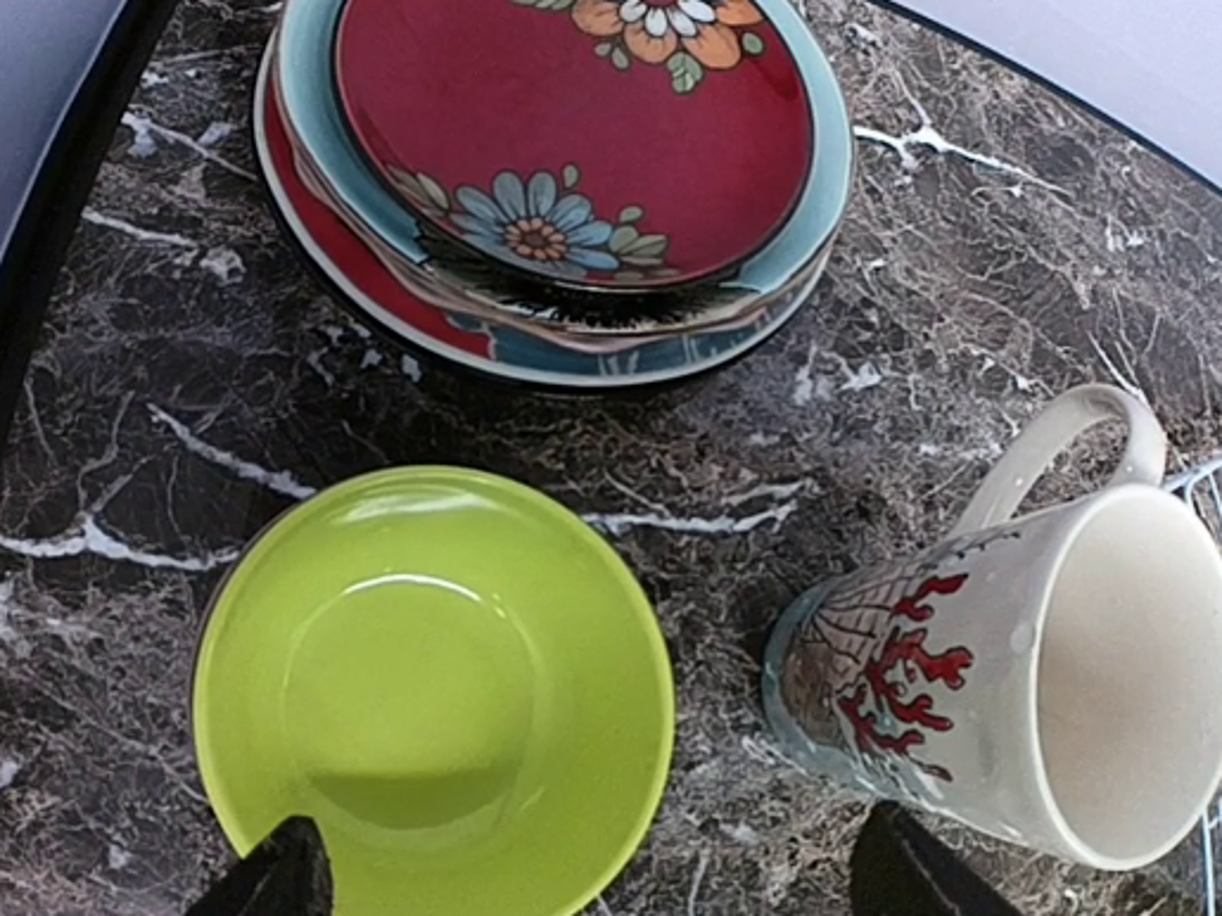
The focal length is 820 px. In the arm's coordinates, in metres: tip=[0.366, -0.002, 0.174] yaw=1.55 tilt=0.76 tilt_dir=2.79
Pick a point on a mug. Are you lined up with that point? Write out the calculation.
Mug: at (1030, 682)
Where the gripper would land if lowered straight down: (462, 756)
Error right in the image ≈ 0.100 m
Error up in the image ≈ 0.015 m
Image right, in the arm's axes = (cos(yaw), sin(yaw)) = (cos(1.55), sin(1.55)) = (0.021, 1.000)
Image up, in the arm's axes = (-sin(yaw), cos(yaw)) = (-1.000, 0.021)
Move = error right × image right + error up × image up = 0.100 × (0.021, 1.000) + 0.015 × (-1.000, 0.021) = (-0.013, 0.100) m
New position = tip + move = (0.366, -0.002) + (-0.013, 0.100) = (0.353, 0.098) m
Length of the move = √((-0.013)² + 0.100²) = 0.101 m
Lined up (within 0.02 m)? 0.101 ≥ 0.02, so no
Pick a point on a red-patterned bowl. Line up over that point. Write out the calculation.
Red-patterned bowl: at (577, 96)
Where the gripper would land if lowered straight down: (462, 756)
Error right in the image ≈ 0.029 m
Error up in the image ≈ 0.198 m
Image right, in the arm's axes = (cos(yaw), sin(yaw)) = (cos(1.55), sin(1.55)) = (0.021, 1.000)
Image up, in the arm's axes = (-sin(yaw), cos(yaw)) = (-1.000, 0.021)
Move = error right × image right + error up × image up = 0.029 × (0.021, 1.000) + 0.198 × (-1.000, 0.021) = (-0.197, 0.033) m
New position = tip + move = (0.366, -0.002) + (-0.197, 0.033) = (0.169, 0.031) m
Length of the move = √((-0.197)² + 0.033²) = 0.200 m
Lined up to begin with (within 0.02 m)? 0.200 ≥ 0.02, so no
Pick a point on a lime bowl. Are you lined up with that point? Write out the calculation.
Lime bowl: at (435, 677)
Where the gripper would land if lowered straight down: (462, 756)
Error right in the image ≈ -0.006 m
Error up in the image ≈ 0.022 m
Image right, in the arm's axes = (cos(yaw), sin(yaw)) = (cos(1.55), sin(1.55)) = (0.021, 1.000)
Image up, in the arm's axes = (-sin(yaw), cos(yaw)) = (-1.000, 0.021)
Move = error right × image right + error up × image up = -0.006 × (0.021, 1.000) + 0.022 × (-1.000, 0.021) = (-0.022, -0.006) m
New position = tip + move = (0.366, -0.002) + (-0.022, -0.006) = (0.344, -0.008) m
Length of the move = √((-0.022)² + (-0.006)²) = 0.023 m
Lined up (within 0.02 m)? 0.023 ≥ 0.02, so no
